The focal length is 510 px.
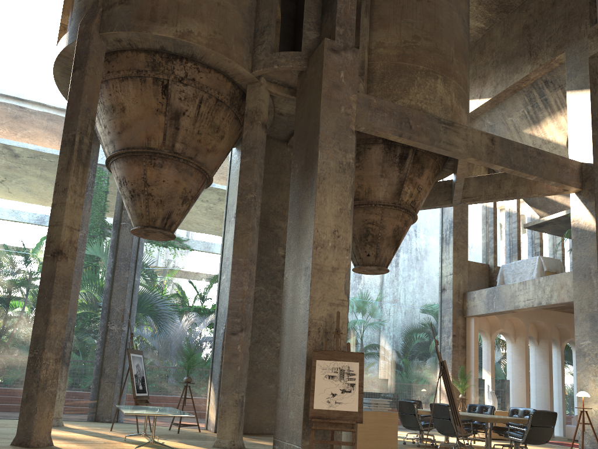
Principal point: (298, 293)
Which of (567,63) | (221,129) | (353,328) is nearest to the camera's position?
(221,129)

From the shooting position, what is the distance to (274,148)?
11449 millimetres

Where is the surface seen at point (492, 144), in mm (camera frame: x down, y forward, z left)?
(-3055, 10472, -3950)

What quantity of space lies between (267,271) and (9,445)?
5.73 meters

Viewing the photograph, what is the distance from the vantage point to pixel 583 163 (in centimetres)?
1145

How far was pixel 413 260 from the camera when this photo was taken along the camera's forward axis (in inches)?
2323

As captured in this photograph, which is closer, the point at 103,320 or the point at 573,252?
the point at 573,252

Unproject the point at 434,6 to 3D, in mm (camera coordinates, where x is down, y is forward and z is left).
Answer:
(-5869, 10475, -2759)

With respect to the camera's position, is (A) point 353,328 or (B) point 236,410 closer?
(B) point 236,410

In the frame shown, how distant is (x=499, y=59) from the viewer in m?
14.4

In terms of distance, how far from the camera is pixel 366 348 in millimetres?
53643

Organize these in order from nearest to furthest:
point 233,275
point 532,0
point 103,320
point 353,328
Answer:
point 233,275
point 532,0
point 103,320
point 353,328

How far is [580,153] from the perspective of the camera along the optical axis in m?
11.6

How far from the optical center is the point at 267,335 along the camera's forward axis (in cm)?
1104

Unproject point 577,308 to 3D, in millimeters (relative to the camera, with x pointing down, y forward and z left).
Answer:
(313, 11143, -6042)

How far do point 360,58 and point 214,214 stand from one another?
140 feet

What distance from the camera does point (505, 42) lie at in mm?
14267

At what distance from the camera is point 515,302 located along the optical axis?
1325cm

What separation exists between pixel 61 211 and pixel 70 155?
34.7 inches

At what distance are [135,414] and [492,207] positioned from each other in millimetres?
13011

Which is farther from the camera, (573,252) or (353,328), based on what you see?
(353,328)

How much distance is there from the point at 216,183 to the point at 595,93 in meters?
43.7

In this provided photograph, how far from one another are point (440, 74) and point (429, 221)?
2060 inches
